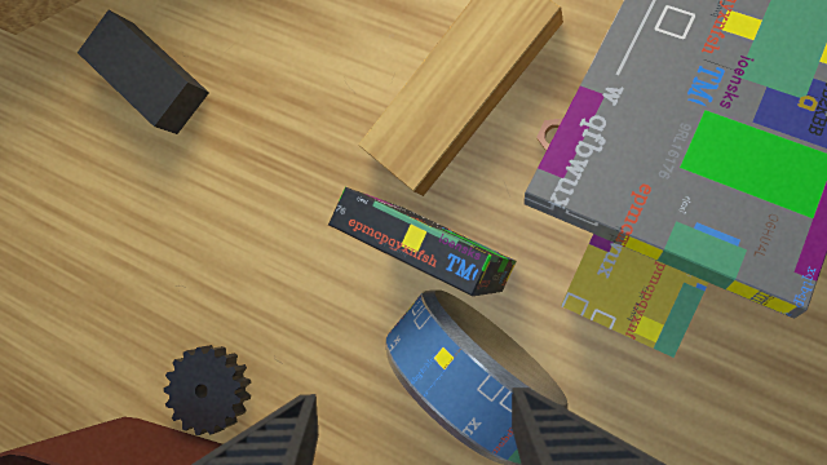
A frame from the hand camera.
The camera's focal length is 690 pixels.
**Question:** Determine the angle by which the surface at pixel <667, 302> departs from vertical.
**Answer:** about 90 degrees

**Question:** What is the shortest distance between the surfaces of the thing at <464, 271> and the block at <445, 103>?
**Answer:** about 1.0 cm

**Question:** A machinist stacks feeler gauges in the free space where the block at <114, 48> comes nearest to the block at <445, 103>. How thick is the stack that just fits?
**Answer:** about 10.9 cm

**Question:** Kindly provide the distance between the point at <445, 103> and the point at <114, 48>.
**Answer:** about 20.3 cm

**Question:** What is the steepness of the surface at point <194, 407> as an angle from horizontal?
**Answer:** about 0 degrees

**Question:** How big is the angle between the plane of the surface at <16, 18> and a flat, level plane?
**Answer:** about 90 degrees

